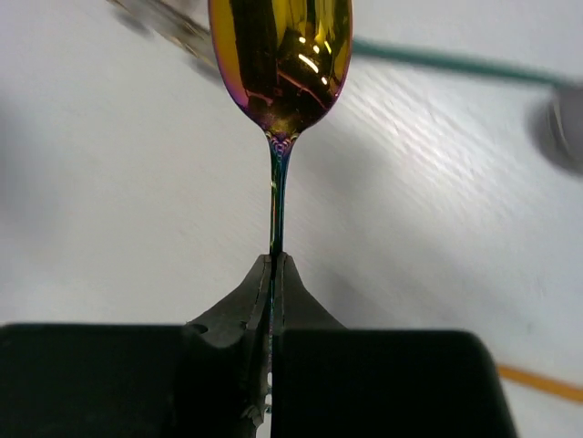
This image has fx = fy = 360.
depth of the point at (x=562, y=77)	19.7 cm.
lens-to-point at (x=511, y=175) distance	20.8 cm.
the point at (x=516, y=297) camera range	21.2 cm.
